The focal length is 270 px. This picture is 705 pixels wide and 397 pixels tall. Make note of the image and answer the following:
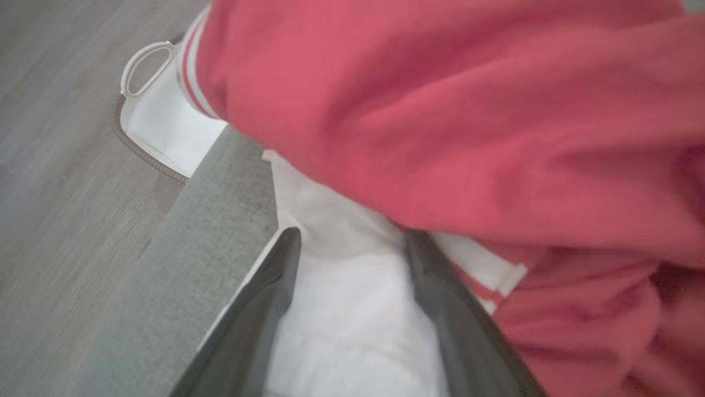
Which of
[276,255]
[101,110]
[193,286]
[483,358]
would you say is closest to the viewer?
[483,358]

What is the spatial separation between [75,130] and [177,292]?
2.586 ft

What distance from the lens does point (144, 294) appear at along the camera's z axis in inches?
5.04

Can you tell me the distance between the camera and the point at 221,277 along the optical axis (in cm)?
11.8

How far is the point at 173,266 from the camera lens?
0.415 feet

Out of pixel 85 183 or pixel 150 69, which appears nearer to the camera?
pixel 150 69

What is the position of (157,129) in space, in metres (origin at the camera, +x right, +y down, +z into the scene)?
(-0.320, -0.133, 0.433)

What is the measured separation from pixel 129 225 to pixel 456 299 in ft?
2.172

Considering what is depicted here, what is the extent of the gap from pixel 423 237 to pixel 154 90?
1.805 ft

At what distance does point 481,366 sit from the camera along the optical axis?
0.190 ft

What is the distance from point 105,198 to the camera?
54.9 cm

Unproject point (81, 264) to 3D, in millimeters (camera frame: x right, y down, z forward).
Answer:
(-546, 110, 516)

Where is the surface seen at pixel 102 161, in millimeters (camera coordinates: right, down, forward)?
(-555, -108, 576)

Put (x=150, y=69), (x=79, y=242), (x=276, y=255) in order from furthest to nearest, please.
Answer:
(x=79, y=242), (x=150, y=69), (x=276, y=255)

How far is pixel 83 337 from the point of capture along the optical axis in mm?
477

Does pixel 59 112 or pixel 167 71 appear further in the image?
pixel 59 112

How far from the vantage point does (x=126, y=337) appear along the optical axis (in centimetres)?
12.3

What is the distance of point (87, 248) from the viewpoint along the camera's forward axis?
524mm

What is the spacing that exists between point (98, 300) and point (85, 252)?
0.346ft

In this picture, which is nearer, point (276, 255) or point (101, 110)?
point (276, 255)

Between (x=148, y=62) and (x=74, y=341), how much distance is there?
533mm

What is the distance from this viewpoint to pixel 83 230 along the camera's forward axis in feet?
1.756

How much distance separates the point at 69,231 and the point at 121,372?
2.110 ft
